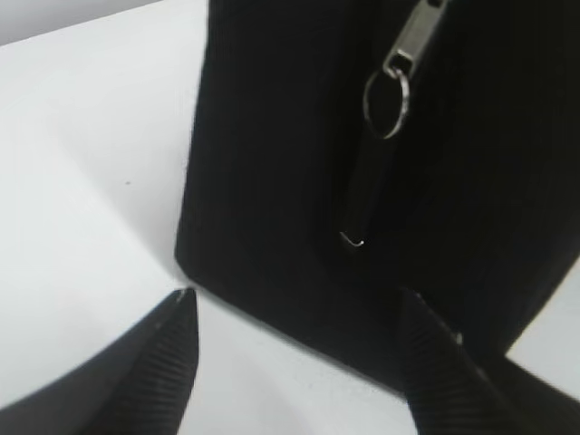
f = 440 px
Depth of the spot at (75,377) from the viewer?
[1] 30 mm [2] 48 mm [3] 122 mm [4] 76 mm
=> 4
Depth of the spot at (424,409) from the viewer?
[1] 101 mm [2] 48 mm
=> 1
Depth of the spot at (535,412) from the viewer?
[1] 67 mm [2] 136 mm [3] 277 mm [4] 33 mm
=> 1
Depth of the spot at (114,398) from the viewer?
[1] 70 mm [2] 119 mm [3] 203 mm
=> 1
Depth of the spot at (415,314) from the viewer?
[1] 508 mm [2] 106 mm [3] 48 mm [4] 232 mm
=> 2
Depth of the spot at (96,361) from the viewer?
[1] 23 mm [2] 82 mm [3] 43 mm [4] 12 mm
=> 2
